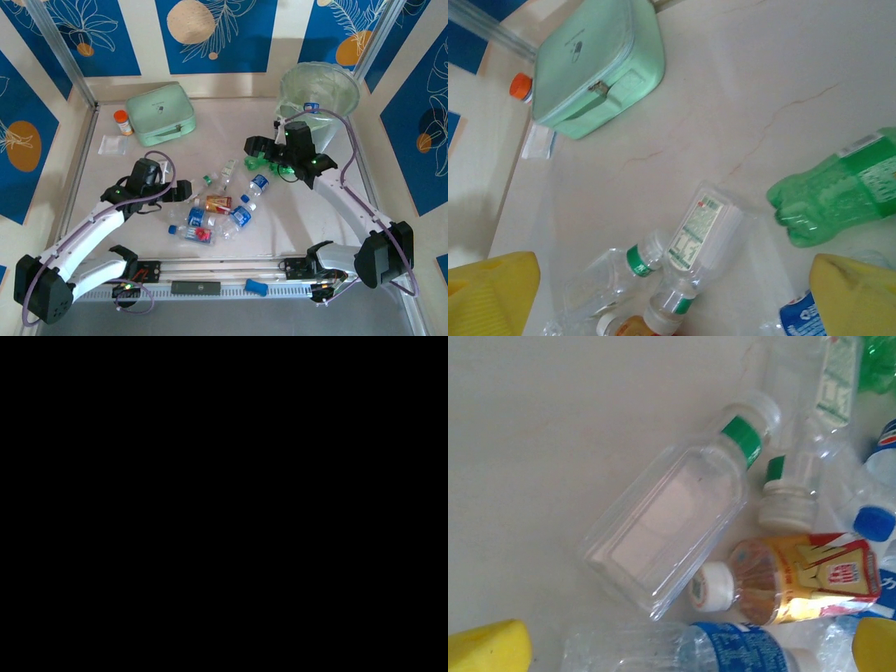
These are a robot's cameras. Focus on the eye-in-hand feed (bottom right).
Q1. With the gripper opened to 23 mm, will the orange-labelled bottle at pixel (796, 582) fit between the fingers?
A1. No

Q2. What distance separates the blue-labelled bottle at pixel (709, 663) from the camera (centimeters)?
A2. 17.3 cm or so.

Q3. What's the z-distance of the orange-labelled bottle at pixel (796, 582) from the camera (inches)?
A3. It's 7.6 in away.

